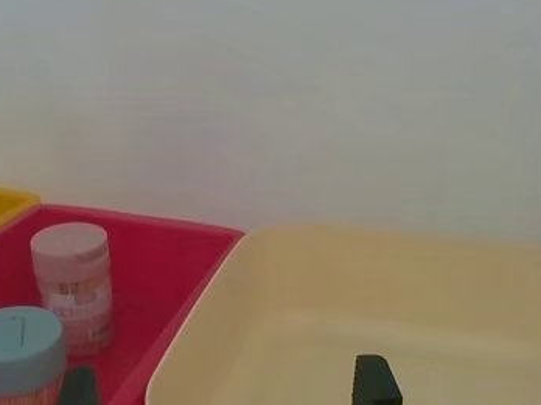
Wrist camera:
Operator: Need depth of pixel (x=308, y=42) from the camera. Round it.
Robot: 46 cm.
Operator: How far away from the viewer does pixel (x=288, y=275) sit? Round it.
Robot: 45 cm.
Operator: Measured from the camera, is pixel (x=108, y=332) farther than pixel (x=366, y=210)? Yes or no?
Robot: No.
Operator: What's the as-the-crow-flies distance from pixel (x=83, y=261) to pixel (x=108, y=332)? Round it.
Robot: 6 cm.
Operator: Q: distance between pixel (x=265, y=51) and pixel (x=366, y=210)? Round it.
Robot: 15 cm.
